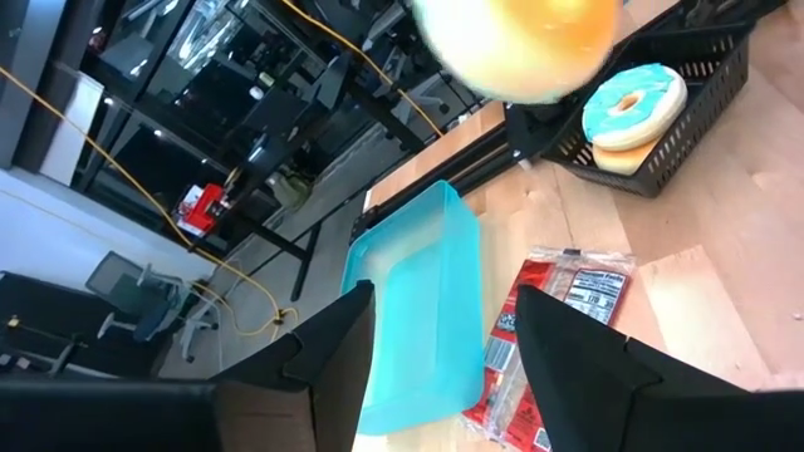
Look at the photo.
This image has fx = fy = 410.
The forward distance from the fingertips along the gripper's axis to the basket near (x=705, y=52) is 290 mm.
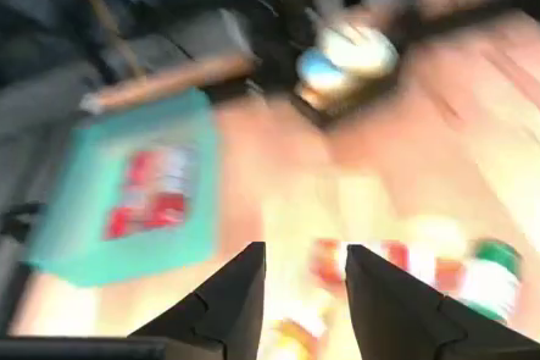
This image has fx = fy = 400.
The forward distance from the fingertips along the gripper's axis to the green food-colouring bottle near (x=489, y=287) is 152 mm.
